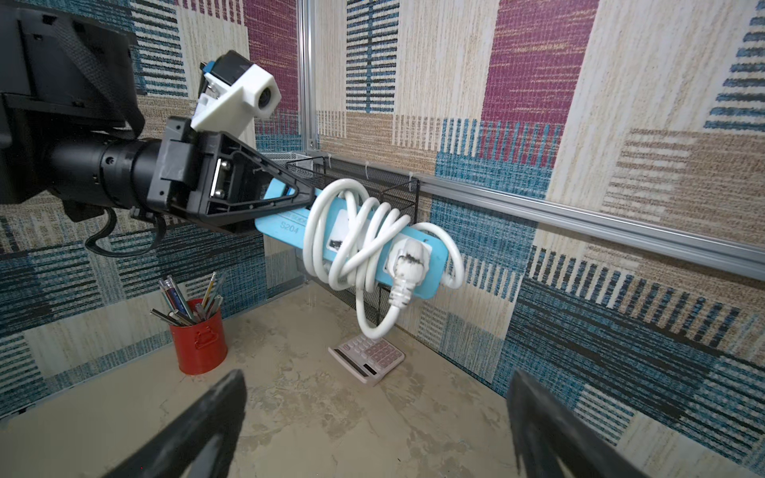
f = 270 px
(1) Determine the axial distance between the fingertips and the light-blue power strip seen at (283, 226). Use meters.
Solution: roughly 0.140 meters
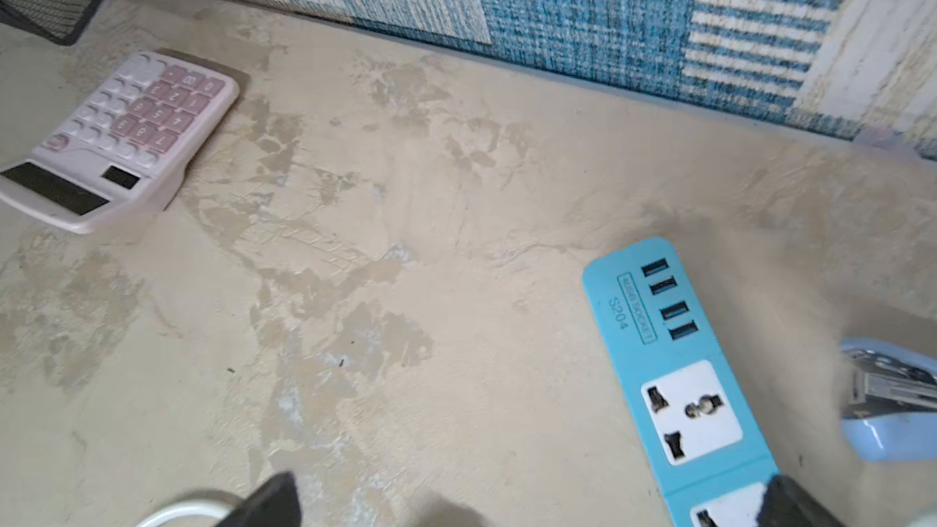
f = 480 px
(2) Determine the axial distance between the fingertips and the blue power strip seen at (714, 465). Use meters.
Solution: roughly 0.081 meters
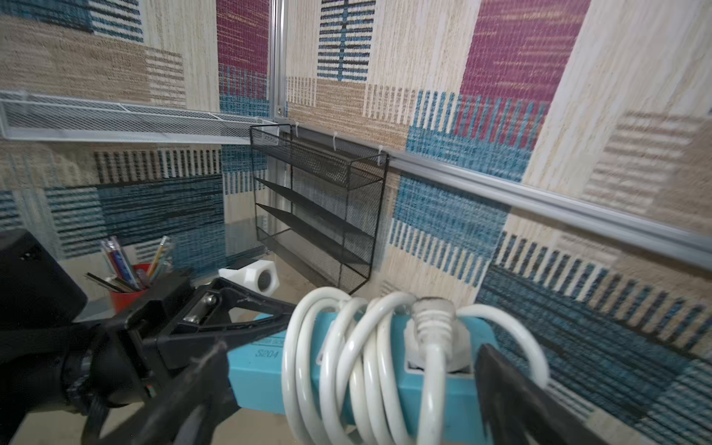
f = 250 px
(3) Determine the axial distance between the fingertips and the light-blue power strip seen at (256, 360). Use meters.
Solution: roughly 0.030 meters
